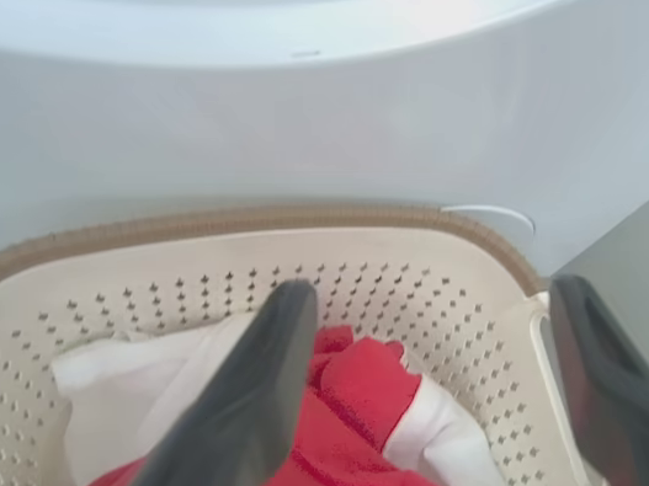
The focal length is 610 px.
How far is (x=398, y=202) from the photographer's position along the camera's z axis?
0.332 meters

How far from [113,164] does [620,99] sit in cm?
22.9

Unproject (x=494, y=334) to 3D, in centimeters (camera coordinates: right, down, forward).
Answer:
(9.5, 5.2, 32.9)

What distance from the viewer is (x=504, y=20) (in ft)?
0.673

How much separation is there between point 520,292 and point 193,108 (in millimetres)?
185

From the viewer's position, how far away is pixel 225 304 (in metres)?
0.354

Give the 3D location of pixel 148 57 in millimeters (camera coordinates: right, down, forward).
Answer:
(-63, -67, 226)

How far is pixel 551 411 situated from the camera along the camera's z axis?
0.297 metres

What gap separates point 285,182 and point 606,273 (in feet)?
1.016

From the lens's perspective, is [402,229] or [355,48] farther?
[402,229]

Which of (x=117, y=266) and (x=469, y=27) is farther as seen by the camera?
(x=117, y=266)

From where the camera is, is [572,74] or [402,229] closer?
[572,74]

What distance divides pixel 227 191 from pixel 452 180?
0.379 feet

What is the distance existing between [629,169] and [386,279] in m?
0.152

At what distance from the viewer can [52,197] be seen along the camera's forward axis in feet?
1.019

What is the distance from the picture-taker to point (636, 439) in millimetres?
66

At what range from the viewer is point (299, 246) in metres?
0.322

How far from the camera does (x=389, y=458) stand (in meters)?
0.327

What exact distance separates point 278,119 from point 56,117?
8.5 centimetres

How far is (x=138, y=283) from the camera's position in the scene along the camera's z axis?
31.7cm

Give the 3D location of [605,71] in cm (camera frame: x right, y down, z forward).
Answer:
(11.7, -7.1, 23.1)
